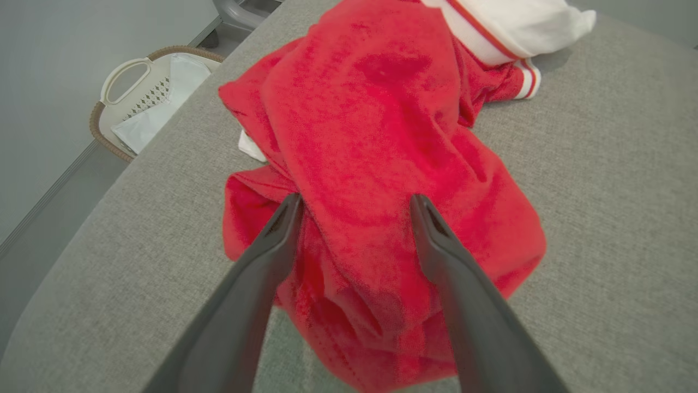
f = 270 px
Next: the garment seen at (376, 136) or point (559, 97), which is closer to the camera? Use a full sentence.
Between the garment seen at (376, 136) and point (559, 97), the one that comes first in depth is the garment seen at (376, 136).

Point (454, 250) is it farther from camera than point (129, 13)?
no

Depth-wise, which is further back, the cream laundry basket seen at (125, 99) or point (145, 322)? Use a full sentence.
Between point (145, 322) and the cream laundry basket seen at (125, 99), the one that lies farther from the camera is the cream laundry basket seen at (125, 99).

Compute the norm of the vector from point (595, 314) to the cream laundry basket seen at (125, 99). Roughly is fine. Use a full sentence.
Measured point to point, point (595, 314) and the cream laundry basket seen at (125, 99) are 67 cm apart.

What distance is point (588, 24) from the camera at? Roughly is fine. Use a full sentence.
From the viewpoint of this photo, point (588, 24) is 14 cm away.

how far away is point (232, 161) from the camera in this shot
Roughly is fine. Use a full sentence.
Point (232, 161) has a depth from the camera of 16 cm.

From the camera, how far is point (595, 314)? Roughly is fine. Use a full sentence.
The camera is separated from point (595, 314) by 11 cm.

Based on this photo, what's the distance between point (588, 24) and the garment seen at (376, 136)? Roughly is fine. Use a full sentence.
Between point (588, 24) and the garment seen at (376, 136), the distance is 15 cm.

